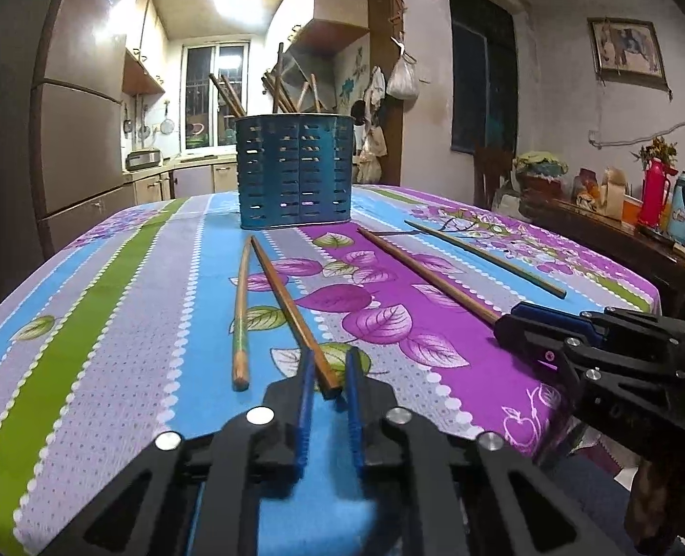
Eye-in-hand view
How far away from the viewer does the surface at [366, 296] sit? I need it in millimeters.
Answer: 197 mm
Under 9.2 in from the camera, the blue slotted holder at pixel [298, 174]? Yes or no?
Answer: no
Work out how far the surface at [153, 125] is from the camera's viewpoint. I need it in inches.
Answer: 96 in
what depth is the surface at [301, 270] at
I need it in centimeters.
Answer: 23 cm
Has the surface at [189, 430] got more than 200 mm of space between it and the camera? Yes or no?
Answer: no
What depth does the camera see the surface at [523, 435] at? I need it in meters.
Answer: 0.09 m
